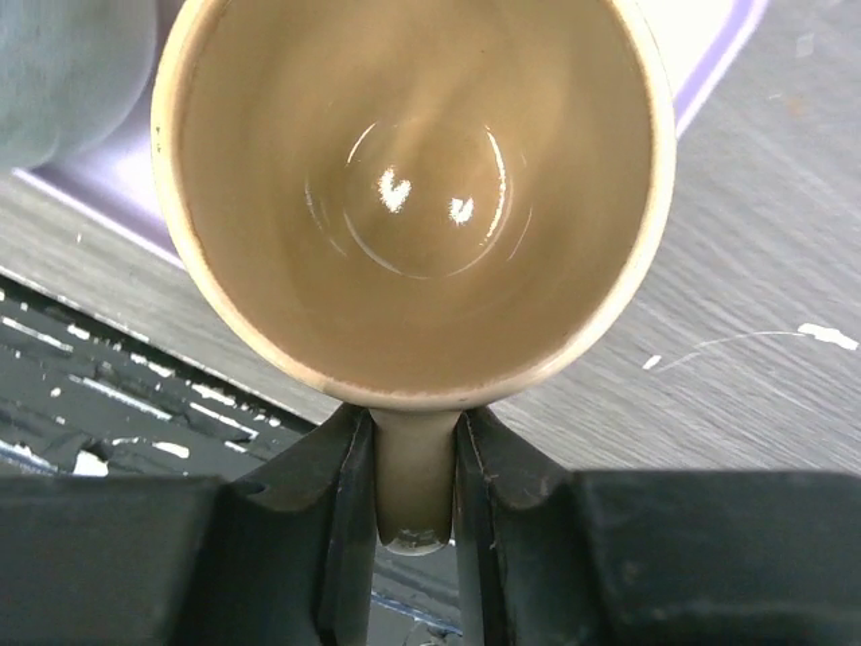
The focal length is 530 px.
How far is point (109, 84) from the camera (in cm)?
14.8
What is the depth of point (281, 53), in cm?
11.0
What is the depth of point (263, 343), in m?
0.10
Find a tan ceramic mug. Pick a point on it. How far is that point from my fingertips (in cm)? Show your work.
Where the fingertips would meet: pixel (415, 392), depth: about 14.9 cm
Tan ceramic mug: pixel (413, 191), depth: about 15.2 cm
Forward = object depth - fingertip depth = 15.2 - 14.9 = 0.3 cm
Right of the fingertips: about -0.1 cm
Down from the fingertips: about -5.7 cm
Straight-line distance = sqrt(forward^2 + right^2 + down^2) = sqrt(0.3^2 + (-0.1)^2 + (-5.7)^2) = 5.7 cm
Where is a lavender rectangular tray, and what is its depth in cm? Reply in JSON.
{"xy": [105, 182], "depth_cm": 18.9}
